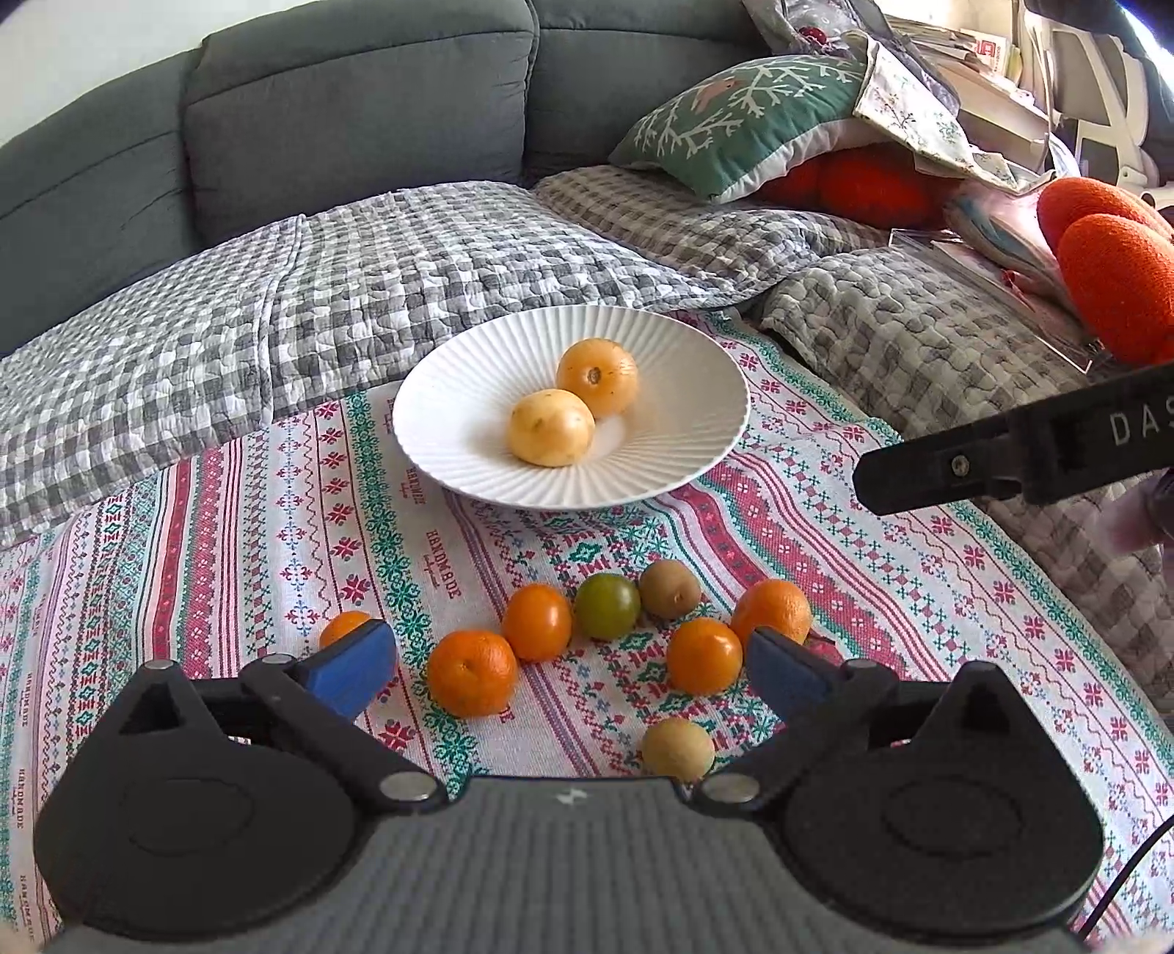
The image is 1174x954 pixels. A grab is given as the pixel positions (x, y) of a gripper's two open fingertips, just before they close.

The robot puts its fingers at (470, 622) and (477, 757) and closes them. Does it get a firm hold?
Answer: Yes

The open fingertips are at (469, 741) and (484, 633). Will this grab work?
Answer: Yes

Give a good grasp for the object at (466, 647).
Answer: [[413, 703], [540, 662]]

